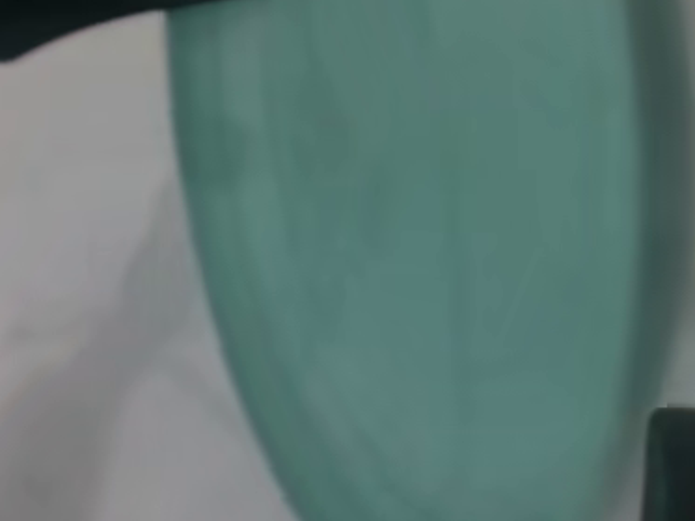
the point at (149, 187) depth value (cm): 56
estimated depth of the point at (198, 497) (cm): 48
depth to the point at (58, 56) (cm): 67
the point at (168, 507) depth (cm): 49
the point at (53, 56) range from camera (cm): 67
